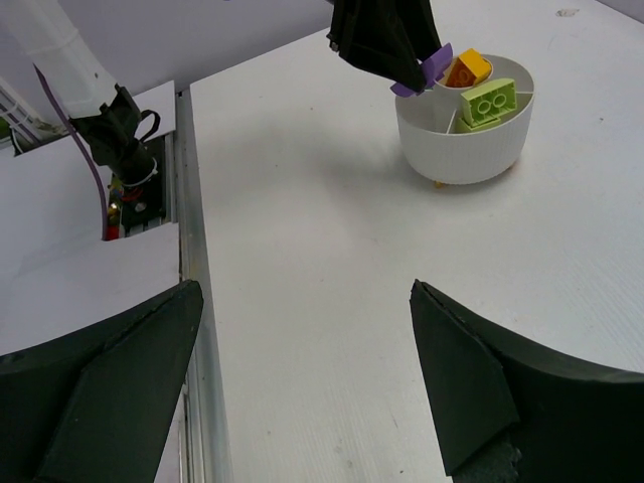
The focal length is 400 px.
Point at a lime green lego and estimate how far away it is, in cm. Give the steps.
Position in the image: (490, 100)
Endpoints: (463, 112), (516, 89)
Size in the image = sqrt((516 - 463)^2 + (112 - 89)^2) = 58 px
True size: about 5.4 cm
Distance = focal length * true size / size in the image = 400 * 5.4 / 58 = 37.2 cm
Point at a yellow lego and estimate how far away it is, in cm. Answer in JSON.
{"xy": [470, 69], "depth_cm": 39.3}
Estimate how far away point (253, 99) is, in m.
0.724
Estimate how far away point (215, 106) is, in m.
0.744
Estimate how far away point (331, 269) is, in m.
0.463
